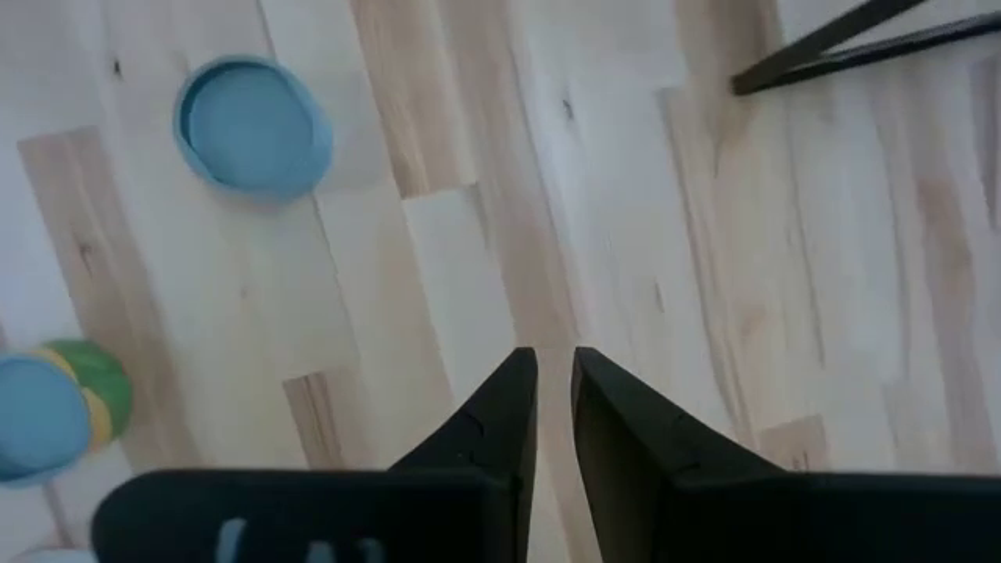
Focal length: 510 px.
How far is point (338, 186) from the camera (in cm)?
27.3
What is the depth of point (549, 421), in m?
0.296
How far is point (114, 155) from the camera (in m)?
0.258
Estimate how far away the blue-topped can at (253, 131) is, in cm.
23.6
